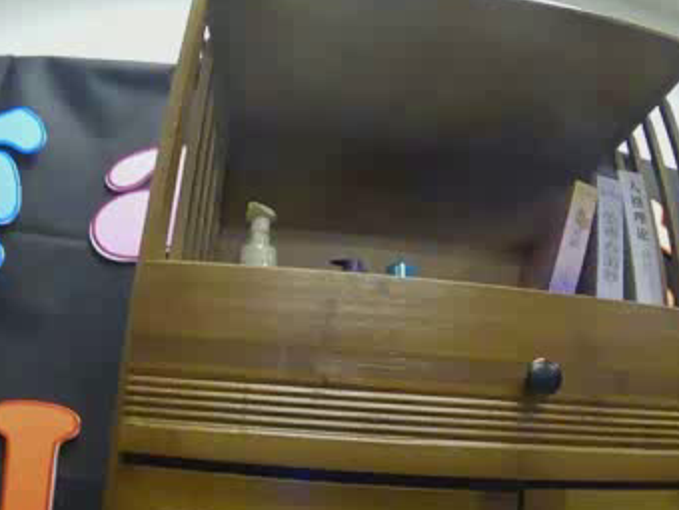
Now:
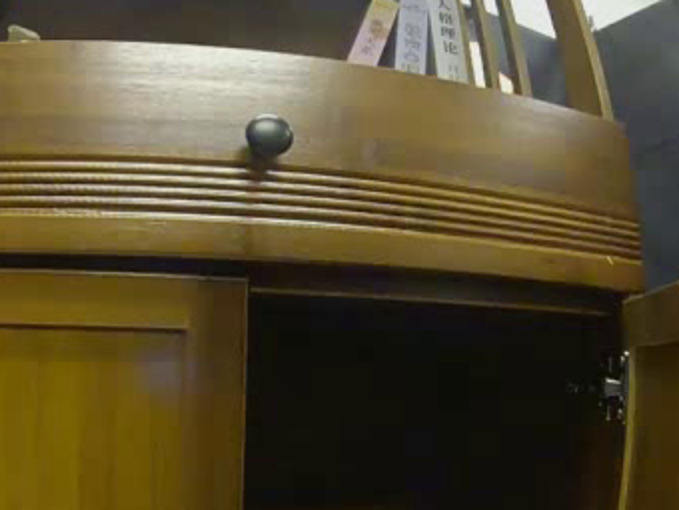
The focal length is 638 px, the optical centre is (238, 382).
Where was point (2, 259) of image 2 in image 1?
[326, 473]
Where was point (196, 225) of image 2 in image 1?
[482, 451]
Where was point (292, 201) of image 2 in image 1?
[553, 429]
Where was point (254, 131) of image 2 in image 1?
[532, 374]
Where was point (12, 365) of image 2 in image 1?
out of view
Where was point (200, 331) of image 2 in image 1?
out of view
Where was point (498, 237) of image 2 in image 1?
out of view
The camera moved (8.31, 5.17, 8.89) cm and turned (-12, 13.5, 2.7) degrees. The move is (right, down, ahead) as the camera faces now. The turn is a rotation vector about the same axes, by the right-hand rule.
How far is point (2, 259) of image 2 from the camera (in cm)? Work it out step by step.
Match in image 1: (326, 473)
Lens distortion: too large to triangulate
Estimated depth: about 30.5 cm
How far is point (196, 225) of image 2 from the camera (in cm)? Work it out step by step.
Match in image 1: (482, 451)
Lens distortion: too large to triangulate
Estimated depth: about 31.7 cm
